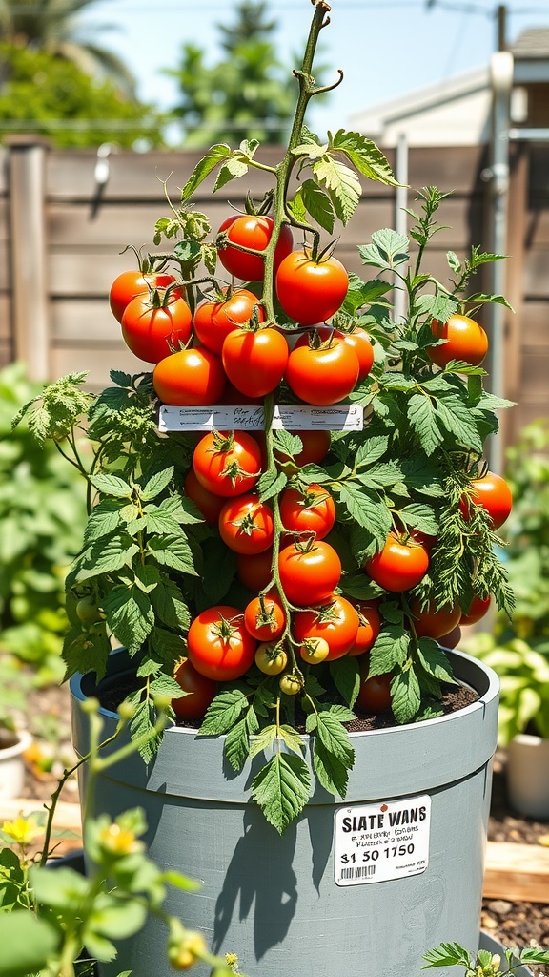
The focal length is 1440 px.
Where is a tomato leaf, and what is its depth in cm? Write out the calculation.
Position in the image: (282, 788)
Edge pixels: (278, 832), (289, 754)
Span in the image = √((289 − 278)² + (832 − 754)²) = 79 px
Actual span ≈ 7.0 cm
Distance from the camera = focal length × actual span / span in the image = 1440 × 7.0 / 79 = 127.6 cm
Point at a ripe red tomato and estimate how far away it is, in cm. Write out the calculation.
Position in the image: (220, 644)
Edge pixels: (213, 607), (229, 681)
Span in the image = √((229 − 213)² + (681 − 607)²) = 76 px
Actual span ≈ 6.9 cm
Distance from the camera = focal length × actual span / span in the image = 1440 × 6.9 / 76 = 130.7 cm
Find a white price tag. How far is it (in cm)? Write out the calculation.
Position in the image: (258, 421)
Edge pixels: (158, 421), (361, 417)
Span in the image = √((361 − 158)² + (421 − 417)²) = 203 px
Actual span ≈ 18.9 cm
Distance from the camera = focal length × actual span / span in the image = 1440 × 18.9 / 203 = 134.1 cm
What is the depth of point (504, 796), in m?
2.39
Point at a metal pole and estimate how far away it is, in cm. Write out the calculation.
Position in the image: (499, 224)
Edge pixels: (497, 470), (502, 51)
Span in the image = √((502 − 497)² + (470 − 51)²) = 419 px
Actual span ≈ 88.9 cm
Distance from the camera = focal length × actual span / span in the image = 1440 × 88.9 / 419 = 305.5 cm
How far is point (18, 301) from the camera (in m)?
3.48
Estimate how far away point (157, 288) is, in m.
1.36
